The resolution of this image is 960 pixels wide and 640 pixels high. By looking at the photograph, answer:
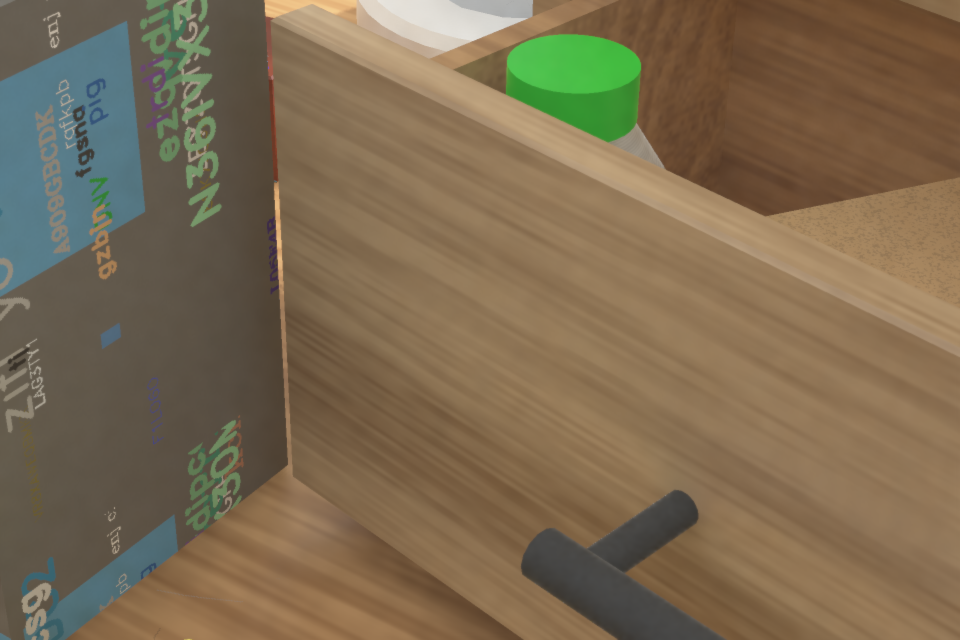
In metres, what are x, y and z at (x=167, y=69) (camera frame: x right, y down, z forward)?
(-0.068, -0.055, 0.401)

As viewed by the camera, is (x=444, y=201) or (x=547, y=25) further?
(x=547, y=25)

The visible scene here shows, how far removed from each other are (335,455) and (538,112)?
0.123 meters

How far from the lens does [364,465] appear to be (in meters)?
0.442

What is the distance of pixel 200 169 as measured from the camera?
422 mm

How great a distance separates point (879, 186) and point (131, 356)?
206mm

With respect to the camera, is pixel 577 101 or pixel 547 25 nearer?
pixel 577 101

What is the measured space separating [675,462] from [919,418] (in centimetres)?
6.2

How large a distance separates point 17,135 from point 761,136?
0.750ft

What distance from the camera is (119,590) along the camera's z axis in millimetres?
450

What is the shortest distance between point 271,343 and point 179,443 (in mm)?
37

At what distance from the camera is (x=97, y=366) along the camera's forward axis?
41.5cm

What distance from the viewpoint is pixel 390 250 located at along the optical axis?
399 millimetres

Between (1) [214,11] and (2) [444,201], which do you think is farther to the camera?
(1) [214,11]

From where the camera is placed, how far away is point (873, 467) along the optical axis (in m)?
0.320

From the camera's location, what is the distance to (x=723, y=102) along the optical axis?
0.522 m

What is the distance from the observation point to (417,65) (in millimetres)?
379

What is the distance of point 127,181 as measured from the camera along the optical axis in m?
0.402

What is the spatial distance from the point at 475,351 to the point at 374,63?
0.211 feet

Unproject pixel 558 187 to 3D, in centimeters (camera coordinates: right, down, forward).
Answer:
(1.5, -2.5, 35.2)

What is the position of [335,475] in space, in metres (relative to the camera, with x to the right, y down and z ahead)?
(-0.036, 0.038, 0.453)

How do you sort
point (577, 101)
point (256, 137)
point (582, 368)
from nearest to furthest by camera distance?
point (582, 368)
point (577, 101)
point (256, 137)

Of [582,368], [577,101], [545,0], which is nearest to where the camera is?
[582,368]
